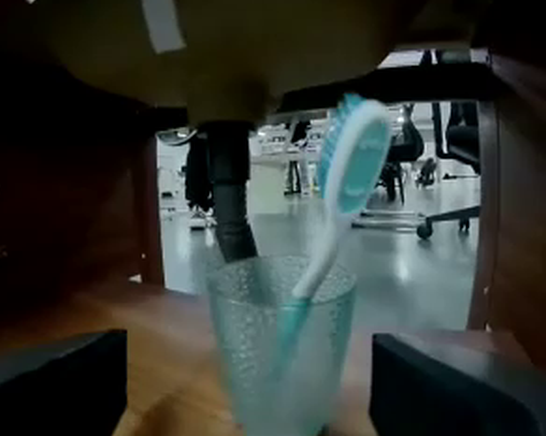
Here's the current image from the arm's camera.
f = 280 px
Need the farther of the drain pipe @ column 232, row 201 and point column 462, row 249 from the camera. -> point column 462, row 249
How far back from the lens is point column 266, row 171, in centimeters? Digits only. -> 196.1
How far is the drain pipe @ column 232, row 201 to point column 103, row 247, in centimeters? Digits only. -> 31.0
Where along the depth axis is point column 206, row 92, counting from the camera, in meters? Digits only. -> 0.205
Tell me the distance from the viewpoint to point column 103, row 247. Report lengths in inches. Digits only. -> 16.6
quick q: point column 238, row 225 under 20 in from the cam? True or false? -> true
